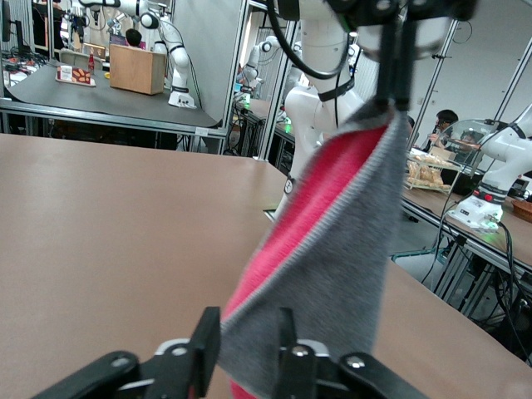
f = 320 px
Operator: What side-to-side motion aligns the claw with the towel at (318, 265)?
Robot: right: 3.6 centimetres
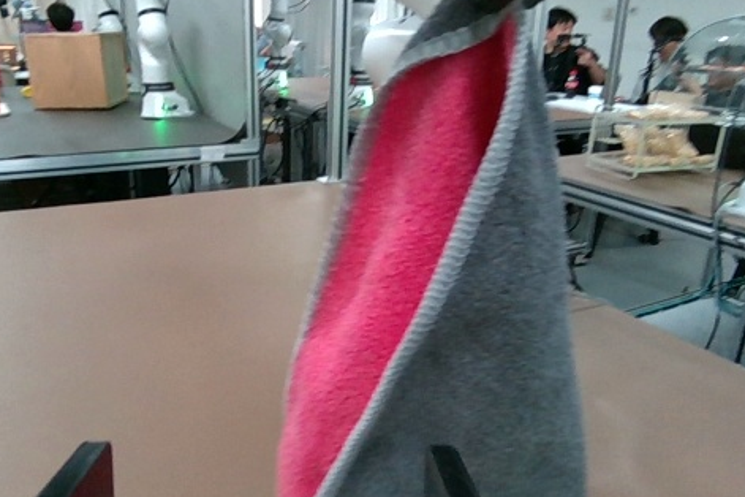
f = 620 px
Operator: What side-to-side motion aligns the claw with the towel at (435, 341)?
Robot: right: 4.9 centimetres
